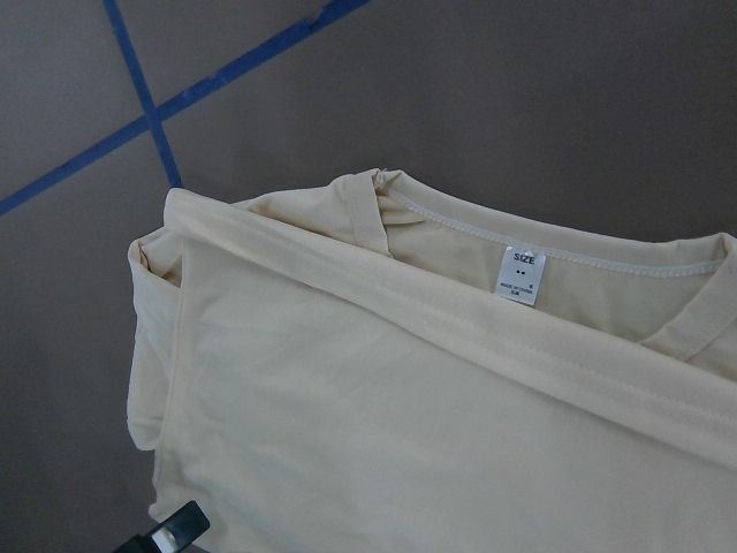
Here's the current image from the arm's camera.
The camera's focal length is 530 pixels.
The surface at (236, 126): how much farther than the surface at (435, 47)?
51 millimetres
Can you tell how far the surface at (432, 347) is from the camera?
291 millimetres
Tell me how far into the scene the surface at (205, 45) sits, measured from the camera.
313 millimetres
